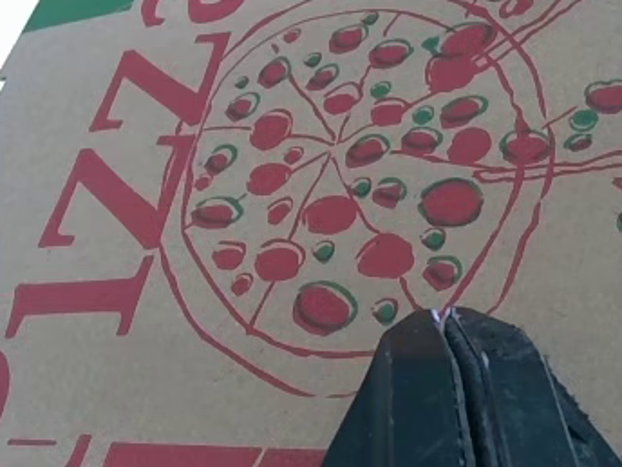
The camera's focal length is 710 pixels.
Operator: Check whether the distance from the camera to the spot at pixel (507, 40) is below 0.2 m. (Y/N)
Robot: Y.
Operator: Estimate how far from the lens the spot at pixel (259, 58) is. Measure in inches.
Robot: 6.5
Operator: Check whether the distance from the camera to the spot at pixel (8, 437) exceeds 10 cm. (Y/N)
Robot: Y.
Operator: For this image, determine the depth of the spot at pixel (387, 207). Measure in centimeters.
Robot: 12.5
